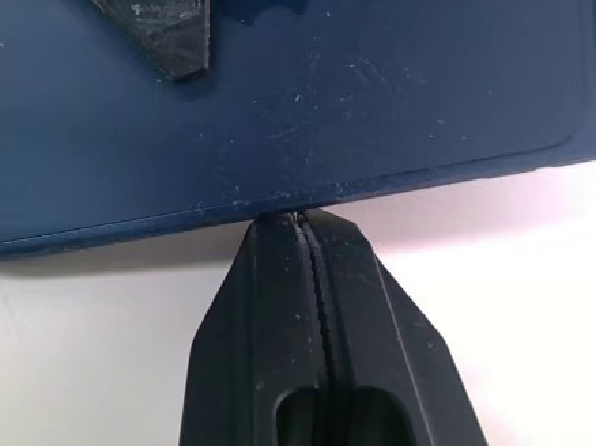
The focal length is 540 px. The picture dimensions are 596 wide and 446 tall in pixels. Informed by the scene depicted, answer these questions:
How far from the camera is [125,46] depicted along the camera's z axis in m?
0.083

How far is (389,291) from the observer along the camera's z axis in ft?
0.244

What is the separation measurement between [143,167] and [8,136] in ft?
0.074

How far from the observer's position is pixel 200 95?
8.7 cm

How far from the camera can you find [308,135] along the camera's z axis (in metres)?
0.090

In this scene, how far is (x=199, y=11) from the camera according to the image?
0.080 m

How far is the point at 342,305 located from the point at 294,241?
0.050 feet

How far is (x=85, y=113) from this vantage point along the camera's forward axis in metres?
0.084

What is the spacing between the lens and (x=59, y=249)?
0.089 m

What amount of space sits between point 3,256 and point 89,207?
0.018 metres

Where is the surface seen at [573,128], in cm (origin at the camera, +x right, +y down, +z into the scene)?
(4.9, -1.7, 9.9)

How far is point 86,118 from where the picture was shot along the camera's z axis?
0.277 ft

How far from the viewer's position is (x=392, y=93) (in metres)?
0.092

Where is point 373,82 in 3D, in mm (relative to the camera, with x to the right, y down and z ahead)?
(13, -24, 91)

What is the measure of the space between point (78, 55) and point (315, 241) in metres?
0.048

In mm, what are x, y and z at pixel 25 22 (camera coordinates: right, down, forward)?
(-44, -32, 80)

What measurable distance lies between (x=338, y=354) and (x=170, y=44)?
0.171 ft

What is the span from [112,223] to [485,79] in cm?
6.8
